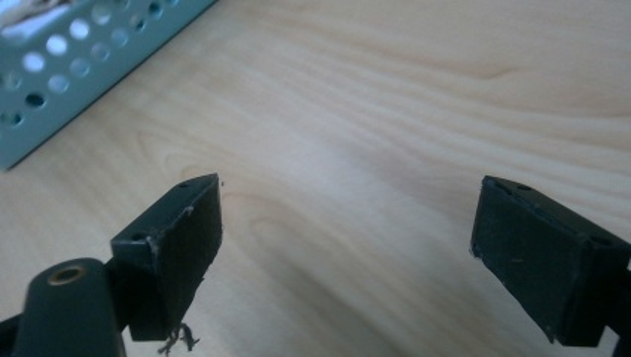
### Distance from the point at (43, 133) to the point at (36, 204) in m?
It comes to 0.049 m.

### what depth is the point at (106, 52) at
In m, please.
It's about 0.199 m away.

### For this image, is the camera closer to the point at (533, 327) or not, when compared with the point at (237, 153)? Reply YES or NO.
YES

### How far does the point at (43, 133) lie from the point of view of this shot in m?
Somewhere near 0.192 m.

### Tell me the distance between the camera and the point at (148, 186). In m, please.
About 0.161 m.

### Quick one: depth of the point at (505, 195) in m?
It's about 0.081 m away.

